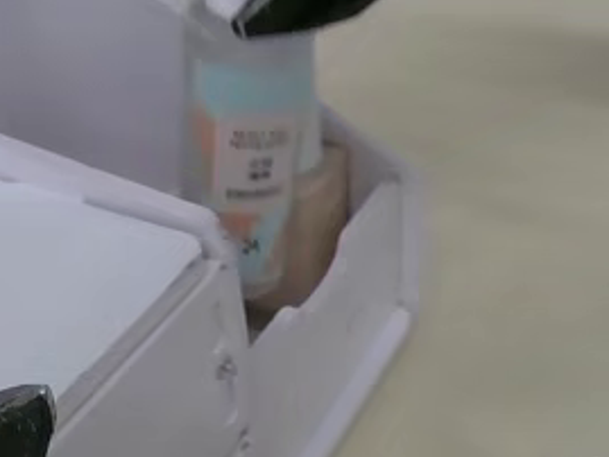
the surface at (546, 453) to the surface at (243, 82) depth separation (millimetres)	59
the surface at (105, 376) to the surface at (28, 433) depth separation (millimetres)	71
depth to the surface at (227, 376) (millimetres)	201
